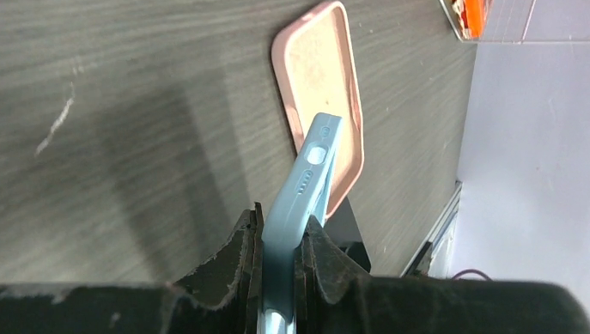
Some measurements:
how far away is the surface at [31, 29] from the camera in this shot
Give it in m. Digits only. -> 0.119
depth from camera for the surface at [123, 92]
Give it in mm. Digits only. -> 149
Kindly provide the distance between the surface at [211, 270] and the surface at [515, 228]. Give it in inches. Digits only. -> 33.8
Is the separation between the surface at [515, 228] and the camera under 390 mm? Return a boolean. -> False
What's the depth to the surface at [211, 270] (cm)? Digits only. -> 8.5
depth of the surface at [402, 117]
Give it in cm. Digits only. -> 42.1
